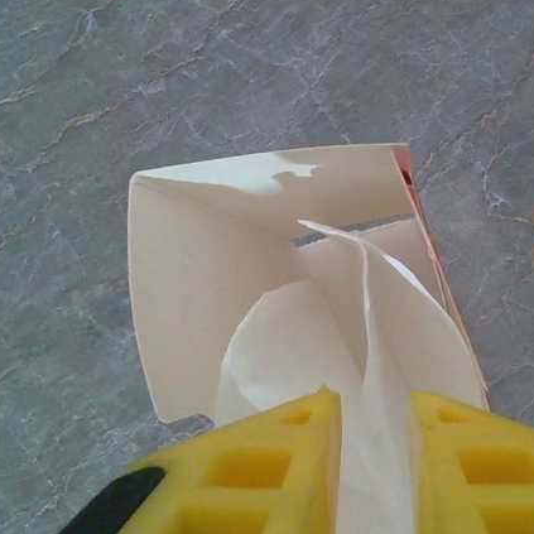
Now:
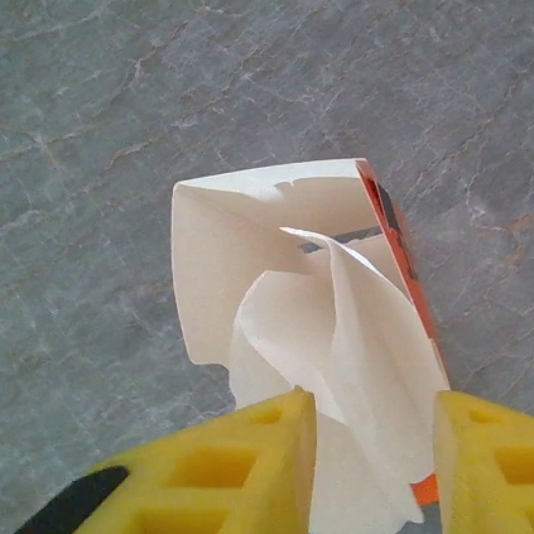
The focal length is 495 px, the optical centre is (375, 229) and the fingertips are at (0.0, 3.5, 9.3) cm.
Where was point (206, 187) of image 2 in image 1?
[175, 178]
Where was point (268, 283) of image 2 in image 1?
[268, 305]
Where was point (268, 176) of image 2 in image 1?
[263, 164]
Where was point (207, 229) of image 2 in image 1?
[176, 228]
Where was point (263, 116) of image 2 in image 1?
[244, 82]
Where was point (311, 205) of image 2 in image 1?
[322, 198]
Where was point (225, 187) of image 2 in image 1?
[201, 178]
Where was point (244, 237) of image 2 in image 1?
[227, 237]
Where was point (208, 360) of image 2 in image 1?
[180, 413]
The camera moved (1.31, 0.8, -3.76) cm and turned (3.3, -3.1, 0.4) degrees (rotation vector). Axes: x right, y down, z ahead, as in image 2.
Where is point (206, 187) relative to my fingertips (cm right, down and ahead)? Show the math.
Match in image 1: (175, 178)
Lens distortion: small
Corrected for the turn = (175, 178) rotated by (-3.3, 3.1, -0.4) degrees = (206, 209)
Disparity in y = 209 - 187 = 22 px
Pixels from centre = 209 - 229 = -20 px
Depth = (focal length · move down - pixels from centre · move ahead) / disparity = (495 · 0.8 - (-20) · (-3.76)) / 22 = (396 - 75.2) / 22 = 320.8 / 22 = 14.6 cm
Right of the camera = (x - centre x) · depth / focal length = (206 - 375) · 14.6 / 495 = -5.0 cm
Down from the camera = (y - centre y) · depth / focal length = (187 - 229) · 14.6 / 495 = -1.2 cm
Offset = (right, down, depth) - fingertips = (-5.0, -1.2, 14.6) - (0.0, 3.5, 9.3) = (-5.0, -4.7, 5.3) cm
Between the fingers? no
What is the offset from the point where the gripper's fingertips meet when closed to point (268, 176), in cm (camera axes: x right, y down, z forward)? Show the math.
Match in image 1: (263, 164)
Lens distortion: small
Corrected for the turn = (263, 164) rotated by (-3.3, 3.1, -0.4) degrees = (291, 194)
Disparity in x = 291 - 268 = 23 px
Pixels from centre = 291 - 375 = -84 px
Depth = (focal length · move right - pixels from centre · move ahead) / disparity = (495 · 1.31 - (-84) · (-3.76)) / 23 = (648.45 - 315.84) / 23 = 332.61 / 23 = 14.5 cm
Right of the camera = (x - centre x) · depth / focal length = (268 - 375) · 14.5 / 495 = -3.1 cm
Down from the camera = (y - centre y) · depth / focal length = (176 - 229) · 14.5 / 495 = -1.6 cm
Offset = (right, down, depth) - fingertips = (-3.1, -1.6, 14.5) - (0.0, 3.5, 9.3) = (-3.1, -5.1, 5.2) cm
Between the fingers? no
